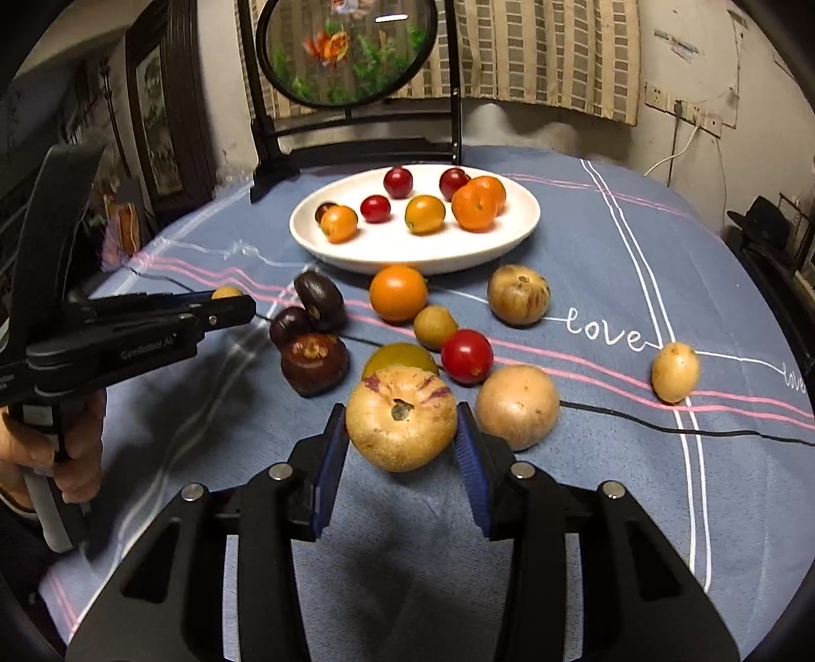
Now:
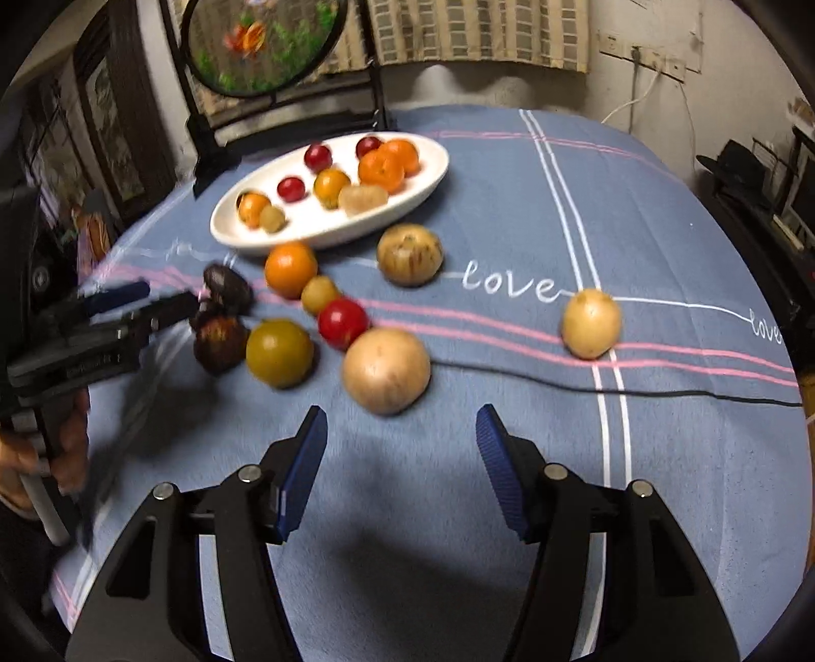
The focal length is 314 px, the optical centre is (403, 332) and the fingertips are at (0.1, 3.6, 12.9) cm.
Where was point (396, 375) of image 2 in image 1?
[541, 411]
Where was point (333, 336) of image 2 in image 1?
[461, 368]
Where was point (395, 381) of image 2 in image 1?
[540, 417]
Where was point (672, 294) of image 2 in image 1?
[727, 348]
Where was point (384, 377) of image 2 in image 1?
[531, 413]
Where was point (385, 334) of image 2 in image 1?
[528, 371]
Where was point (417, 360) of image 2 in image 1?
[554, 398]
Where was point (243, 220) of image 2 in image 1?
[325, 231]
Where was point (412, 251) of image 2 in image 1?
[531, 292]
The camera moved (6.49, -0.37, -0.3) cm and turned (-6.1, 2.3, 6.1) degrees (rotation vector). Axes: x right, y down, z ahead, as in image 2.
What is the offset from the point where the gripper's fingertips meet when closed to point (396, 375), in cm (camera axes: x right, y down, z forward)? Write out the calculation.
Same point in image 1: (541, 411)
Lens distortion: too large to triangulate
Depth by eye: about 13.8 cm
Right of the camera = (x - centre x) * depth / focal length = (396 - 403) * 13.8 / 314 = -0.3 cm
Down from the camera = (y - centre y) * depth / focal length = (375 - 332) * 13.8 / 314 = 1.9 cm
Offset = (right, down, depth) - fingertips = (-0.3, 1.9, 13.8) - (0.1, 3.6, 12.9) = (-0.4, -1.7, 0.9) cm
If I closed now, would that point be between the fingertips? maybe
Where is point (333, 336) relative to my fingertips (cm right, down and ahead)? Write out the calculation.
Same point in image 1: (461, 368)
Lens distortion: small
Corrected for the turn = (461, 368) rotated by (6.1, -2.3, -6.1) degrees = (449, 329)
Parallax in x = 449 - 333 = 116 px
Pixels from centre = 449 - 403 = 46 px
Depth = (focal length * move right - pixels from centre * move ahead) / parallax = (314 * 6.49 - 46 * (-0.3)) / 116 = (2037.86 - (-13.8)) / 116 = 2051.66 / 116 = 17.7 cm
Right of the camera = (x - centre x) * depth / focal length = (333 - 403) * 17.7 / 314 = -3.9 cm
Down from the camera = (y - centre y) * depth / focal length = (336 - 332) * 17.7 / 314 = 0.2 cm
Offset = (right, down, depth) - fingertips = (-3.9, 0.2, 17.7) - (0.1, 3.6, 12.9) = (-4.0, -3.4, 4.8) cm
If I closed now, would that point be between the fingertips? no
